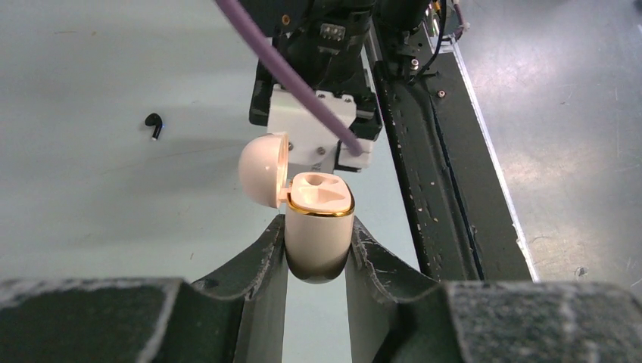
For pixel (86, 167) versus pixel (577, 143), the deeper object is pixel (577, 143).
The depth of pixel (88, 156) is 360 mm.
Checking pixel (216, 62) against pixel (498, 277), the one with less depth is pixel (498, 277).
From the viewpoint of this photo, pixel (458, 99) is 439 mm away.
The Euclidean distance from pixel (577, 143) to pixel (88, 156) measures 615 mm.
